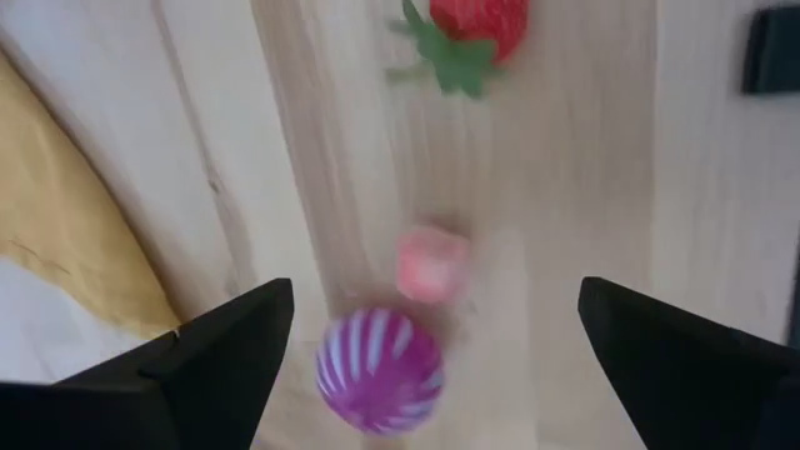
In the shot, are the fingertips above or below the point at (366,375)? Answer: Above.
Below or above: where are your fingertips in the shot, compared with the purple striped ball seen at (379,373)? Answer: Above.
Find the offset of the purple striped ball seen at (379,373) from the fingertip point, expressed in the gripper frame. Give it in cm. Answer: Left 1.9 centimeters, down 5.0 centimeters, forward 3.1 centimeters.
